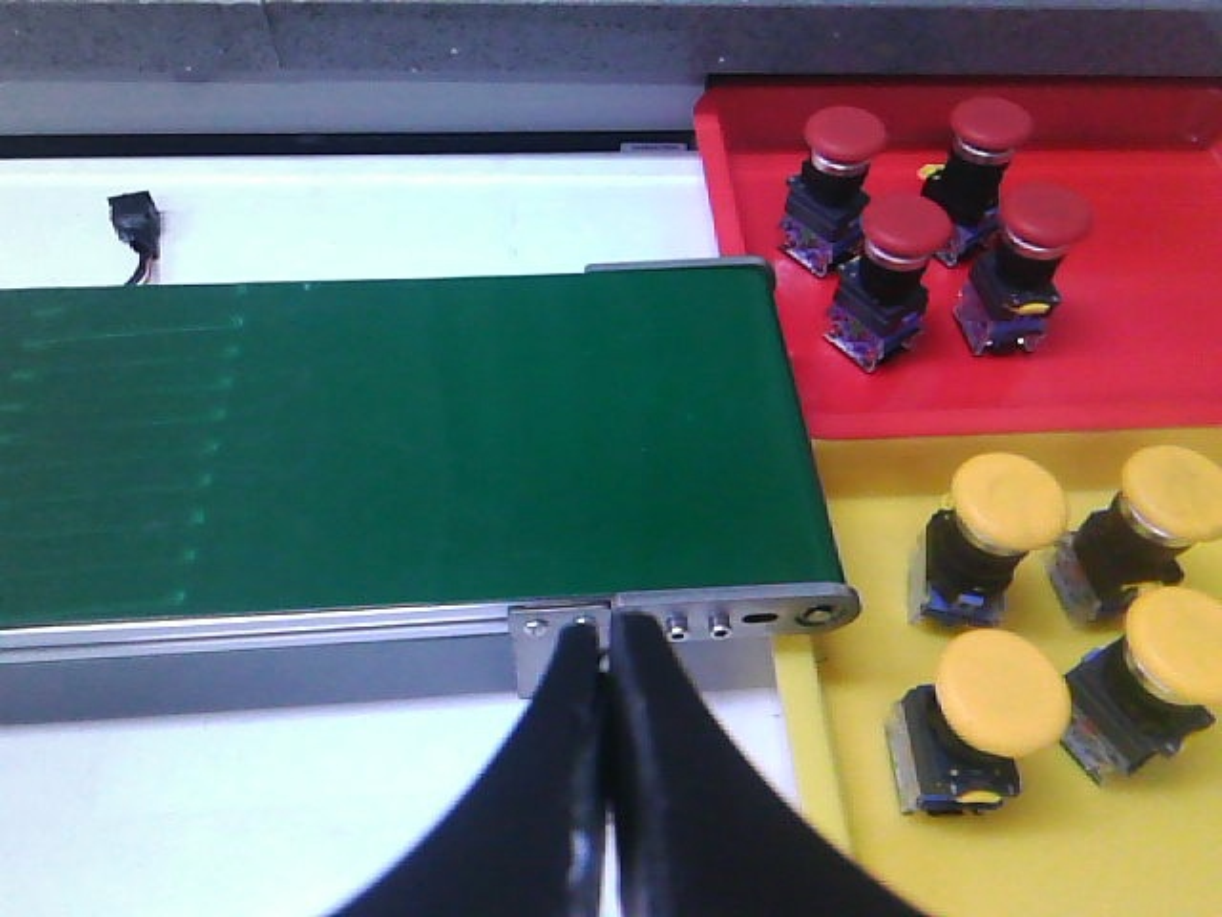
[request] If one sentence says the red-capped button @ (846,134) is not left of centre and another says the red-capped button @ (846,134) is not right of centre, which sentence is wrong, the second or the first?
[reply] the second
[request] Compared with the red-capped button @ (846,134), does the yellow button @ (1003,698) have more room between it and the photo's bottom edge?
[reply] no
